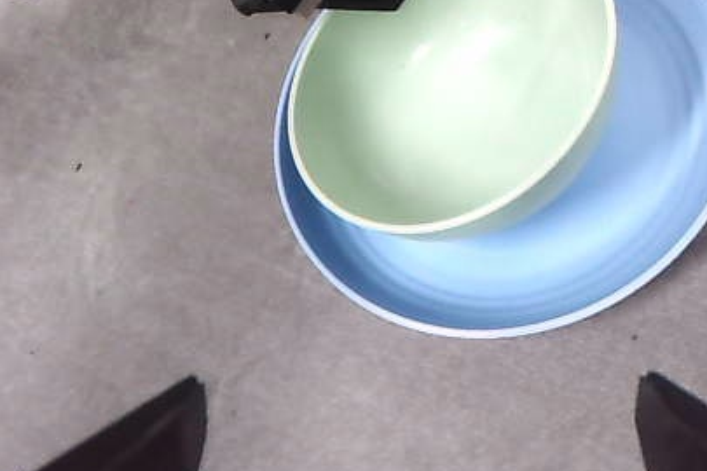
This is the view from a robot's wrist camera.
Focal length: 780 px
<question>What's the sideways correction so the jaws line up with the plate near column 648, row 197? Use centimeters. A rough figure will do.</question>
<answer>Right: 9 centimeters</answer>
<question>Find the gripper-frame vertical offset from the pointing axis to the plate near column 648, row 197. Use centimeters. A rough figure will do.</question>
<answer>Down: 4 centimeters</answer>
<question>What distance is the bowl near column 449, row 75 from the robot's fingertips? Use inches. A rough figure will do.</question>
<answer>Approx. 10 inches</answer>
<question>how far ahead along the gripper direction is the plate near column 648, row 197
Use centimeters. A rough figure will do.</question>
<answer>Approx. 19 centimeters</answer>
